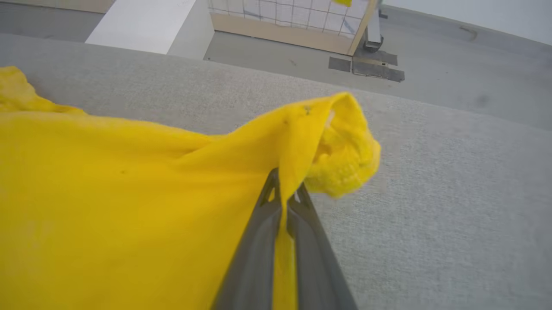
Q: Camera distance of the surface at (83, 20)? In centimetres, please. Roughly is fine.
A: It's roughly 73 centimetres from the lens.
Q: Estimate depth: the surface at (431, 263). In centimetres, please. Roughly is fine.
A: Looks like 17 centimetres.
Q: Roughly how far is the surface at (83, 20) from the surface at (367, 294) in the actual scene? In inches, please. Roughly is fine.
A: roughly 44 inches
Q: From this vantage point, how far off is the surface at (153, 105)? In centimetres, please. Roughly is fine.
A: Approximately 21 centimetres.
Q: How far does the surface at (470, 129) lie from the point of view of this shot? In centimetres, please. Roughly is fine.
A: About 22 centimetres from the camera.
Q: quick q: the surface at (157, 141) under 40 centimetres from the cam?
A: yes
